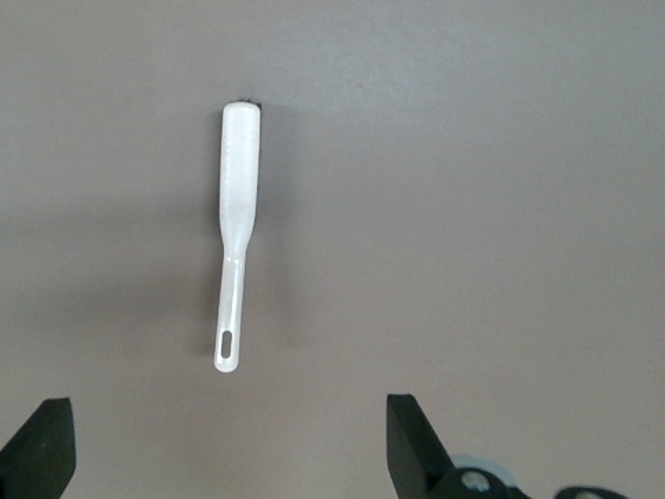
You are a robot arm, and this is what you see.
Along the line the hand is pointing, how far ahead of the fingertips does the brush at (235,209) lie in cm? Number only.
38.5

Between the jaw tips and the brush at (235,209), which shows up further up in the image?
the brush at (235,209)

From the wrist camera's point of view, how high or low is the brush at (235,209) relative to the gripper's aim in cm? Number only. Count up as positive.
+1.7

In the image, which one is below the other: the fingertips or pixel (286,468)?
pixel (286,468)

